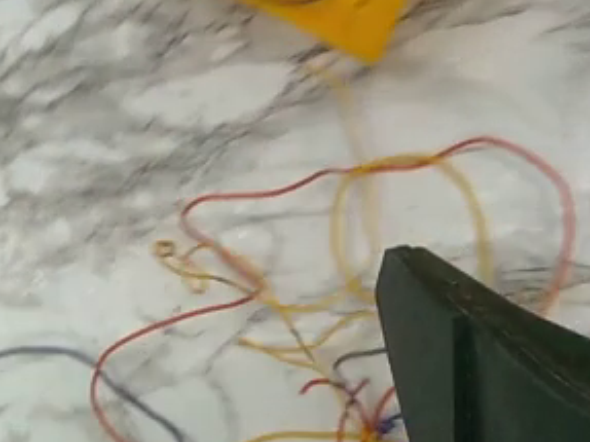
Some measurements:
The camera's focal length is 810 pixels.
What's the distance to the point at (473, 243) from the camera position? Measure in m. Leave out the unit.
0.32
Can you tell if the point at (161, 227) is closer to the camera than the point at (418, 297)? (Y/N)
N
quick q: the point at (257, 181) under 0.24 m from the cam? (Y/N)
N
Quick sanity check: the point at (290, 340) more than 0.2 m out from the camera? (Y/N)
Y
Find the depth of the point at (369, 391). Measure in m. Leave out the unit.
0.33
